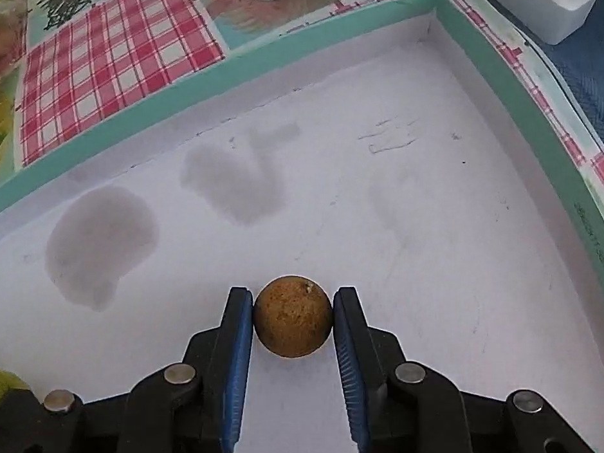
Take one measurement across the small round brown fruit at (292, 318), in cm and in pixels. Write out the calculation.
Actual size ≈ 2.5 cm
Opposite edges: (292, 275), (292, 358)
Size in pixels = 358 − 275 = 83 px
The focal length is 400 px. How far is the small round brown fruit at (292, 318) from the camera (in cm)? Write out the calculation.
Distance from the camera = focal length × actual size ÷ size in pixels = 400 × 2.5 ÷ 83 = 12.0 cm
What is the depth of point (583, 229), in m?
0.112
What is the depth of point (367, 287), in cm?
13.4
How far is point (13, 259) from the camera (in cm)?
15.8
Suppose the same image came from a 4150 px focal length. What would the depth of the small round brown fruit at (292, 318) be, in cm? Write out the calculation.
Distance from the camera = focal length × actual size ÷ size in pixels = 4150 × 2.5 ÷ 83 = 125.0 cm
